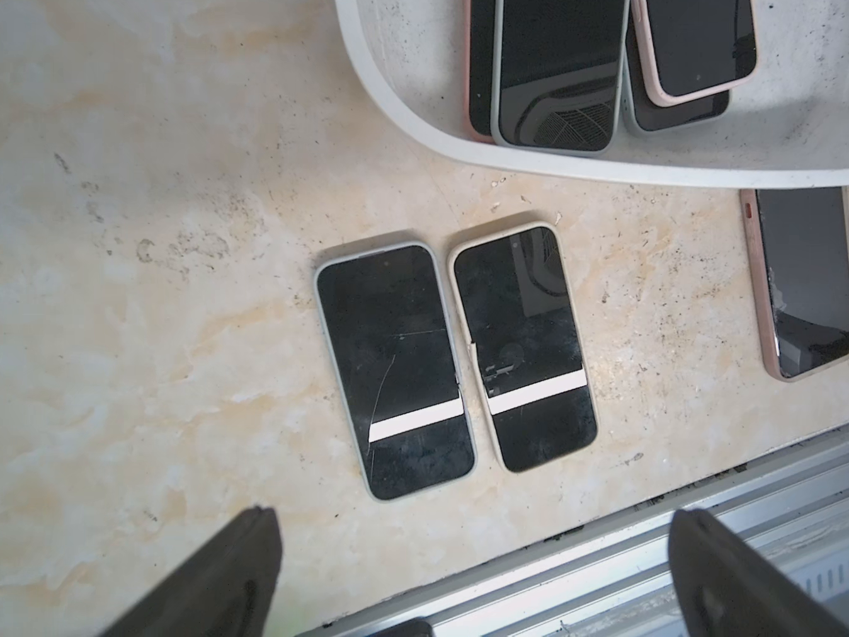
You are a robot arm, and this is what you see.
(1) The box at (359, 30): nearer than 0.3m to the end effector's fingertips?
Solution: Yep
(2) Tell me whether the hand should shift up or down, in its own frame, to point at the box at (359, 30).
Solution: Up
